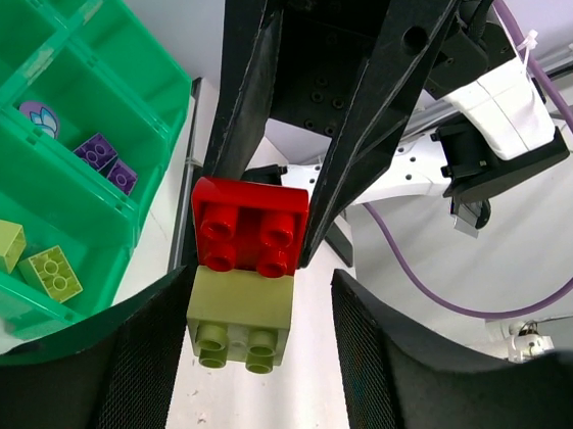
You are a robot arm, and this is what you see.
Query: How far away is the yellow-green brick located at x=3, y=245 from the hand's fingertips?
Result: ~26.3 cm.
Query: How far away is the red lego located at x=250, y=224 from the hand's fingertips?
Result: ~3.7 cm.
